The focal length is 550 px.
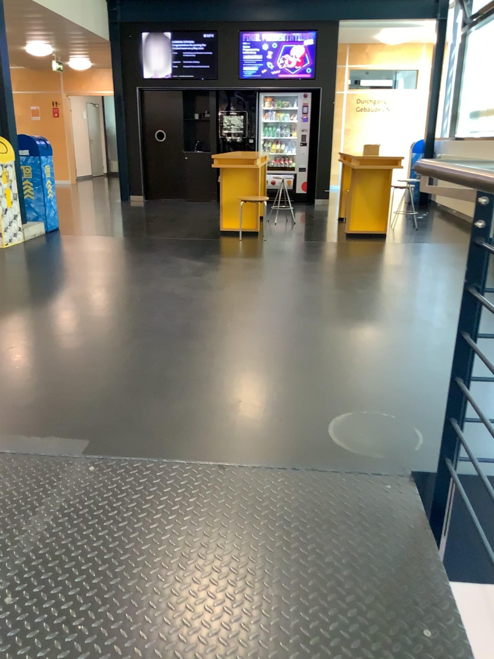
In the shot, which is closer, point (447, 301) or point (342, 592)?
point (342, 592)

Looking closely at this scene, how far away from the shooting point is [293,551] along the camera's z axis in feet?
4.81

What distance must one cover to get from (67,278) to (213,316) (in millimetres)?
1550

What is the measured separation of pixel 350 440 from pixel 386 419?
0.23 meters

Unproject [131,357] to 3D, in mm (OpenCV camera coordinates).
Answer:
(-579, 179, 2764)

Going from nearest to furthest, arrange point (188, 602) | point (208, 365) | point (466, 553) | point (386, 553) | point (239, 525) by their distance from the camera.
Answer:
1. point (188, 602)
2. point (386, 553)
3. point (239, 525)
4. point (466, 553)
5. point (208, 365)

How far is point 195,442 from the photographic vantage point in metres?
2.00

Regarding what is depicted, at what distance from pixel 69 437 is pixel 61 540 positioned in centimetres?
57

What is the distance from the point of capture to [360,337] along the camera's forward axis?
3.08 metres

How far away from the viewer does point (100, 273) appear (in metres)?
4.47

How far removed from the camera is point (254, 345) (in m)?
2.96

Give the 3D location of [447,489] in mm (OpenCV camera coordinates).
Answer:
(617, 510, 1675)

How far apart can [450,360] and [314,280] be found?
270 cm

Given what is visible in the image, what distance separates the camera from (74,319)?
3.35 m

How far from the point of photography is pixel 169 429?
82.0 inches

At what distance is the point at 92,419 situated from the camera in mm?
2152

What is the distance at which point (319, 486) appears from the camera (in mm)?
1756

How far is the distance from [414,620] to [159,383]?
1.51 metres

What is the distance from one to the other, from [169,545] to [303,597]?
0.39m

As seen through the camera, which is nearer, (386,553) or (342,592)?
(342,592)

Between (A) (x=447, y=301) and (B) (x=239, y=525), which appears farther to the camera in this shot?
(A) (x=447, y=301)

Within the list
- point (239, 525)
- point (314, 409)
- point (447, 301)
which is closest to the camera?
point (239, 525)

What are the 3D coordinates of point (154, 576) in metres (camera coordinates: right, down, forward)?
(-0.23, 0.64, 1.38)
